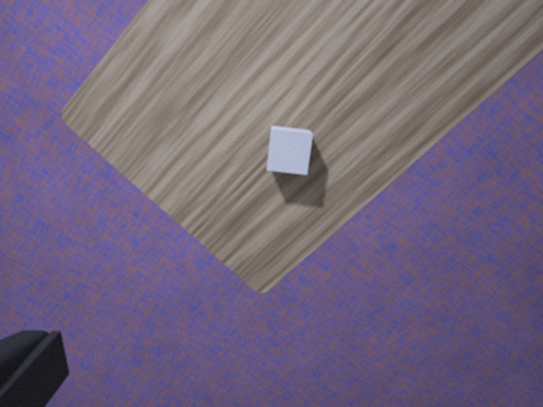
Looking through the camera, the spot at x=427, y=148 is about 27 centimetres away.
From the lens, the block @ x=288, y=149 is about 24 centimetres away.
In this image, the depth of the spot at x=240, y=70 is roughly 25 centimetres.
The range from the camera to the spot at x=23, y=313 is 32 centimetres.
